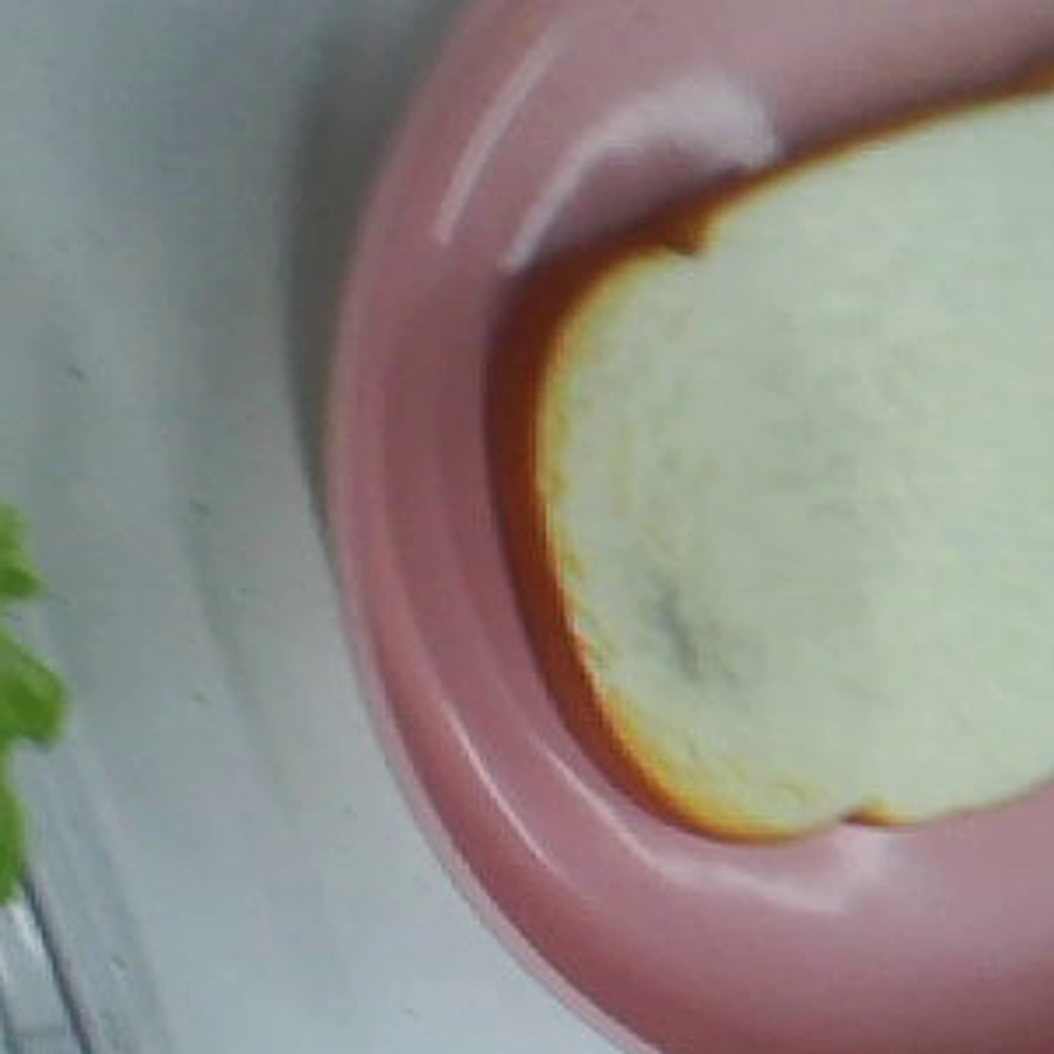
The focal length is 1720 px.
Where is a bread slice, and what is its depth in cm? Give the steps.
Position in the image: (926, 474)
Edges: (849, 144), (1047, 776)
Apparent size = sqrt((1047 - 849)**2 + (776 - 144)**2) = 662 px
Real size ~ 10.3 cm
Depth = focal length * real size / apparent size = 1720 * 10.3 / 662 = 26.8 cm
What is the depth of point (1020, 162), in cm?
25.6
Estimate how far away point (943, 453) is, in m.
0.262
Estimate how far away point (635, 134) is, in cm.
26.8
